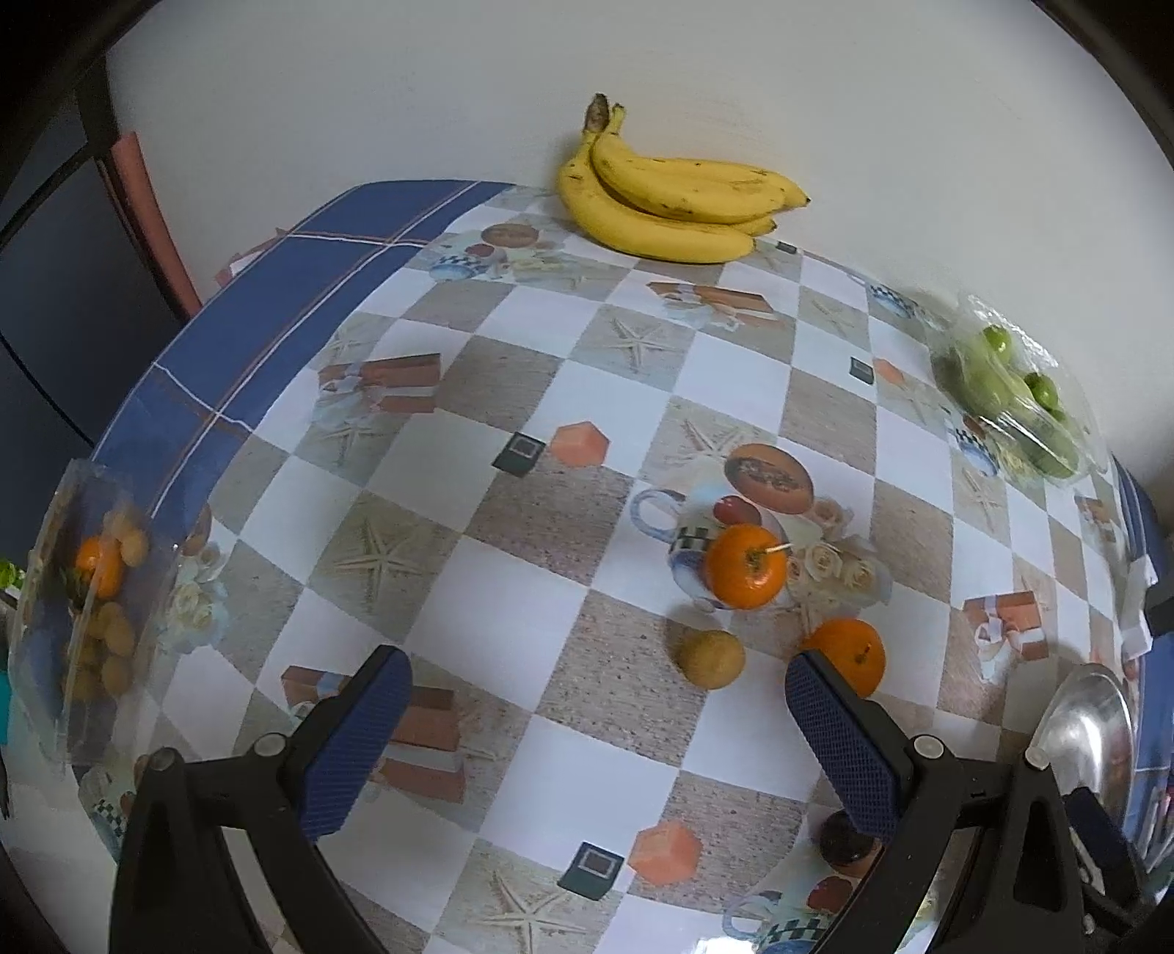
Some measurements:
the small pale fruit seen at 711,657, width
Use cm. Just about 2.6 cm.
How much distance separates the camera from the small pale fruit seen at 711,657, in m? Somewhere near 0.169 m.
